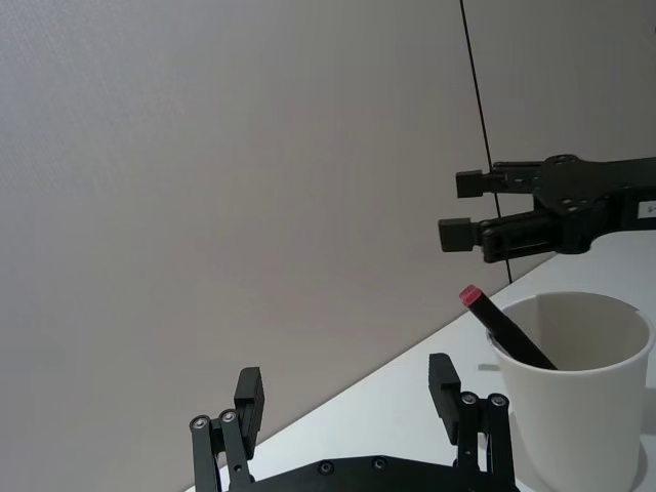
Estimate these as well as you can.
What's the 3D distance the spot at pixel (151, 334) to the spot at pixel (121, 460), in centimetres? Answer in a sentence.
In the real scene, the spot at pixel (151, 334) and the spot at pixel (121, 460) are separated by 11.0 centimetres, point to point.
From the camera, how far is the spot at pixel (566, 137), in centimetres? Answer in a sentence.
From where the picture was taken, the spot at pixel (566, 137) is about 54.8 centimetres away.
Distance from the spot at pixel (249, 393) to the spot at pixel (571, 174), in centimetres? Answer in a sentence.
The distance separating the spot at pixel (571, 174) and the spot at pixel (249, 393) is roughly 20.8 centimetres.
